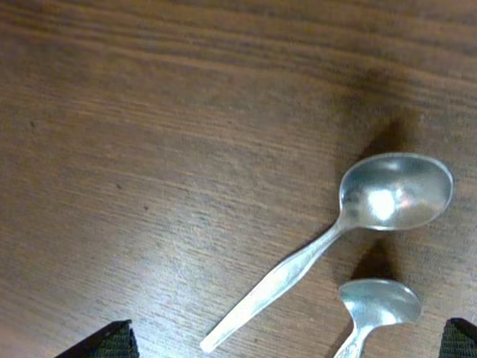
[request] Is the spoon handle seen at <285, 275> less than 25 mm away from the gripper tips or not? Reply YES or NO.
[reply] NO
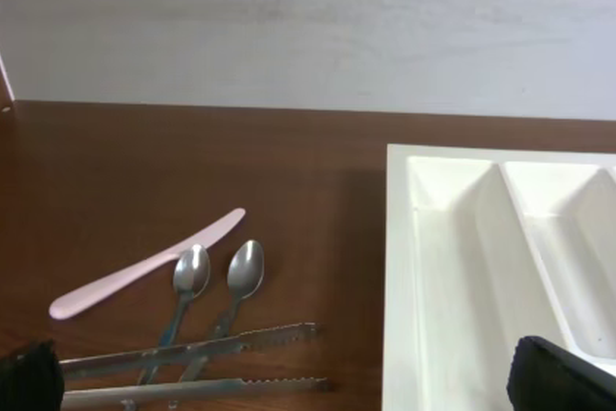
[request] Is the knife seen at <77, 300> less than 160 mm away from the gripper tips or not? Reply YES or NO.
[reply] NO
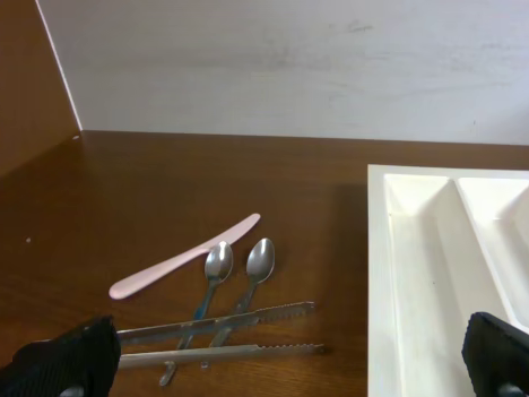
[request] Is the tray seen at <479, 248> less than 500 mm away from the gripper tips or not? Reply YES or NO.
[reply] YES
